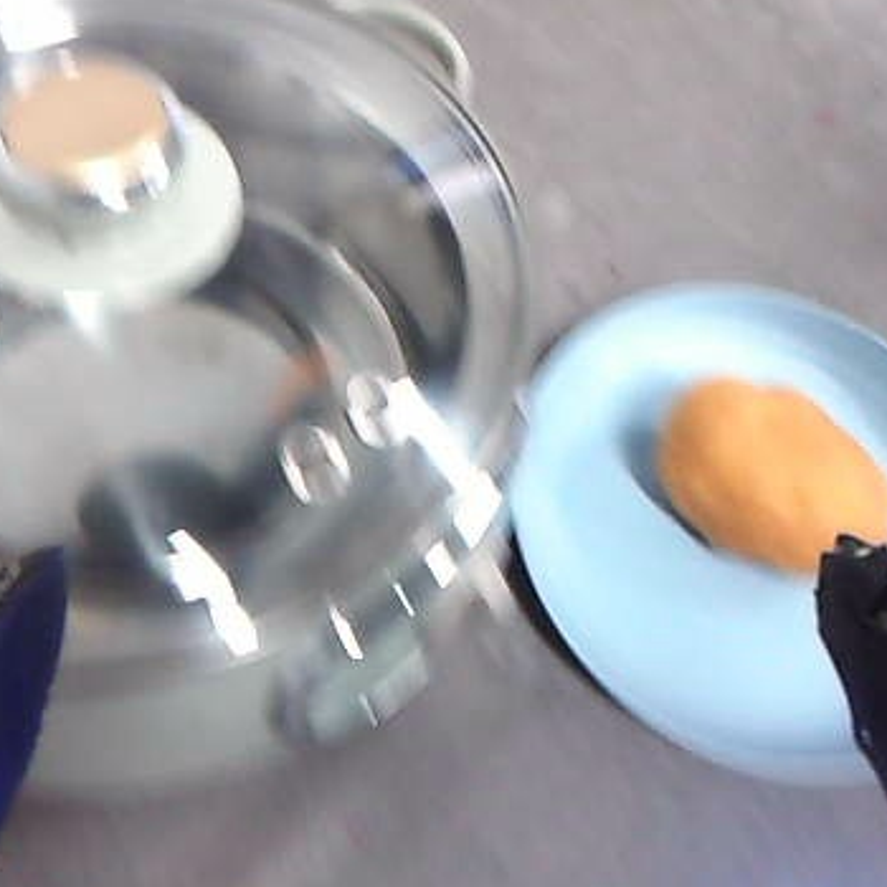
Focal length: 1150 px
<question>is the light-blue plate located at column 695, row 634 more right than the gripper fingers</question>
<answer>yes</answer>
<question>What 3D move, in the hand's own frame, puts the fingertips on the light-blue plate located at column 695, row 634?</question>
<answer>9.1 cm to the right / 17.6 cm down / 24.5 cm forward</answer>
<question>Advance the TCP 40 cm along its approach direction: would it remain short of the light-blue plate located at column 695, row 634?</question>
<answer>no</answer>
